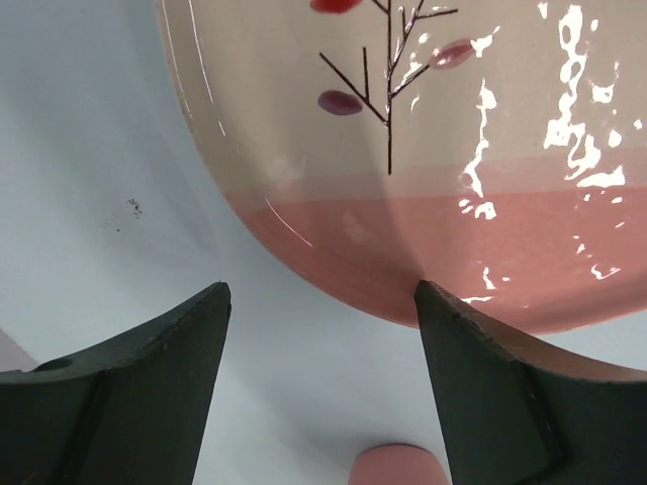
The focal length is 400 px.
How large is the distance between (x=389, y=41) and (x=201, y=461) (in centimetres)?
24.8

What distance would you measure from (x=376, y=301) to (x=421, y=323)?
0.020 metres

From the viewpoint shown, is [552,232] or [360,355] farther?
[360,355]

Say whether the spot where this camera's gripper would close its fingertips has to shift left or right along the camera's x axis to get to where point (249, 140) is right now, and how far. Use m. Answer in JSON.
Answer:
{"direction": "left", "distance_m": 0.024}

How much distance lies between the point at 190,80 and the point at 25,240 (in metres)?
0.101

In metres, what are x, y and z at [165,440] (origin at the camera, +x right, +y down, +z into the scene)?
(-0.038, 0.045, 0.091)

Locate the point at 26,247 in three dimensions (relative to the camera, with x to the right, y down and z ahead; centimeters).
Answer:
(-12.3, 0.1, 16.0)

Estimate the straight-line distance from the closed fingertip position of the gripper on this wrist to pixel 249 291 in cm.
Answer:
3.4

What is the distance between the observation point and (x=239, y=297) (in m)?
0.167

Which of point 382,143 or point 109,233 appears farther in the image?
point 109,233

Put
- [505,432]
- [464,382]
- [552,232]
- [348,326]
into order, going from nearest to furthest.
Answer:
[505,432] → [464,382] → [552,232] → [348,326]

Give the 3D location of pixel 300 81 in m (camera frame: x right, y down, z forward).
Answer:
(-0.008, -0.050, 0.119)

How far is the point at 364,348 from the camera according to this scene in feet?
0.585

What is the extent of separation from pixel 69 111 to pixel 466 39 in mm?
126

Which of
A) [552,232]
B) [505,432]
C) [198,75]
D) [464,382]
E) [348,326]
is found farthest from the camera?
[348,326]

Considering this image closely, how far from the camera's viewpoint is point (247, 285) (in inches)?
6.42

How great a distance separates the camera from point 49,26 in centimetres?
11.6

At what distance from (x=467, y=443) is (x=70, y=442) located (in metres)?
0.085

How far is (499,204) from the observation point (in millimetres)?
137

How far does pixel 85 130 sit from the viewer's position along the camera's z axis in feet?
0.433

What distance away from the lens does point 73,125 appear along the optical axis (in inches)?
5.17

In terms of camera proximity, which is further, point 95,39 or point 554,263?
point 554,263

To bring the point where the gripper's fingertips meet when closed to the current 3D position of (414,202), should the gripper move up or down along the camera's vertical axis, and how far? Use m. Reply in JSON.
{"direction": "up", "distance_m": 0.033}

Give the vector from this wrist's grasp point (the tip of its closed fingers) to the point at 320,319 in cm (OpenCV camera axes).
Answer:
(-0.1, 1.4, 2.1)

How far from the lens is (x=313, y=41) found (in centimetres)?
11.3

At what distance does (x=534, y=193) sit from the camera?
134mm

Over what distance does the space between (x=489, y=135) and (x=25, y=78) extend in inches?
5.83
